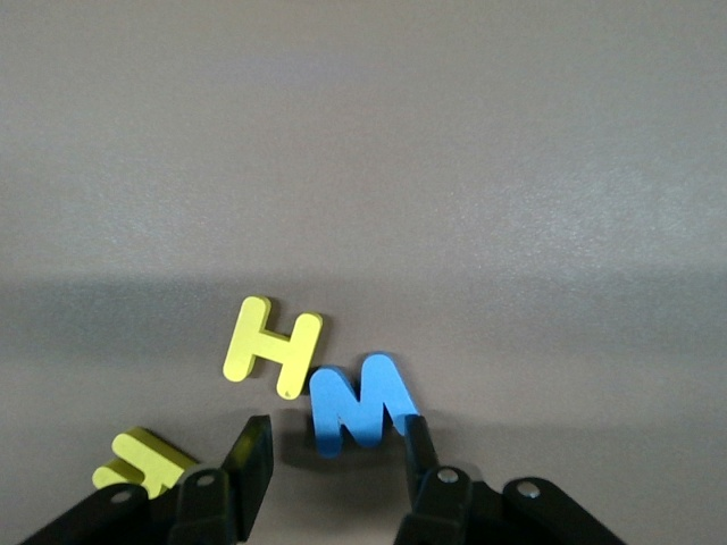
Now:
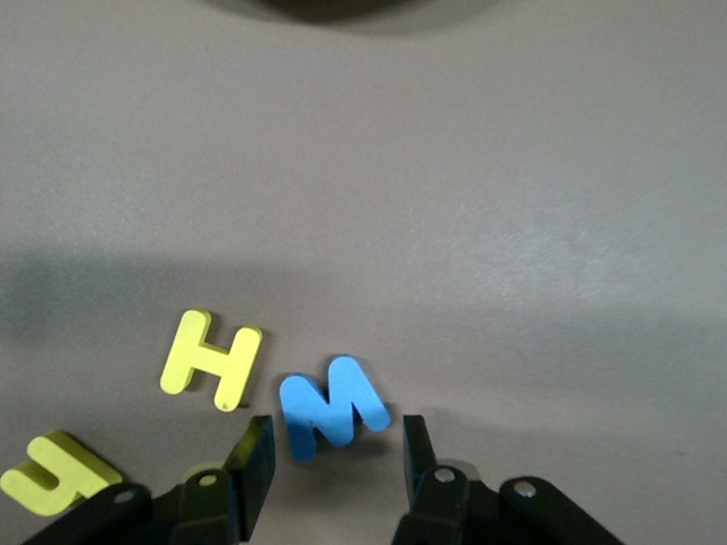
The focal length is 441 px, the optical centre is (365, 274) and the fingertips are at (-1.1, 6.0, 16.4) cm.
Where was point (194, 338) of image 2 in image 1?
[255, 325]
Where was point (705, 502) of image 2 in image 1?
out of view
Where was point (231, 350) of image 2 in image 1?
[291, 336]
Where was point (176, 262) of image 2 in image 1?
[226, 250]
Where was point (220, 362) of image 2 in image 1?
[282, 349]
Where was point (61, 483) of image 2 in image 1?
[147, 476]
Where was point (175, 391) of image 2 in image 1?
[238, 378]
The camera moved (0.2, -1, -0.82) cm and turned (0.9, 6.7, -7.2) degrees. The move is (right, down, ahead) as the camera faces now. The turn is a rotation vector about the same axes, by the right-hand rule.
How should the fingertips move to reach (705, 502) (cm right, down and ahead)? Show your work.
Same point in image 1: out of view, so can't triangulate
Estimated depth ≈ 18.1 cm
Right of the camera ≈ 14.1 cm
Down from the camera ≈ 9.5 cm
Offset = (right, down, depth) - fingertips = (14.1, 9.5, 18.1) - (-1.1, 6.0, 16.4) = (15.2, 3.5, 1.7) cm
If I closed now, would that point be between the fingertips? no
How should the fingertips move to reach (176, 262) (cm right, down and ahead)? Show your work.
Same point in image 1: (226, 250)
Lens distortion: small
Without the rotation = (226, 250) rotated by (-0.9, -6.7, 7.2) degrees = (171, 235)
Parallax in y = 235 - 262 = -27 px
Pixels from centre = 235 - 274 = -39 px
Depth = (focal length * move down - pixels from centre * move ahead) / parallax = (441 * (-1) - (-39) * (-0.82)) / (-27) = (-441 - 31.98) / (-27) = -472.98 / (-27) = 17.5 cm
Right of the camera = (x - centre x) * depth / focal length = (176 - 365) * 17.5 / 441 = -7.5 cm
Down from the camera = (y - centre y) * depth / focal length = (262 - 274) * 17.5 / 441 = -0.5 cm
Offset = (right, down, depth) - fingertips = (-7.5, -0.5, 17.5) - (-1.1, 6.0, 16.4) = (-6.4, -6.5, 1.1) cm
If I closed now, would that point be between the fingertips? no
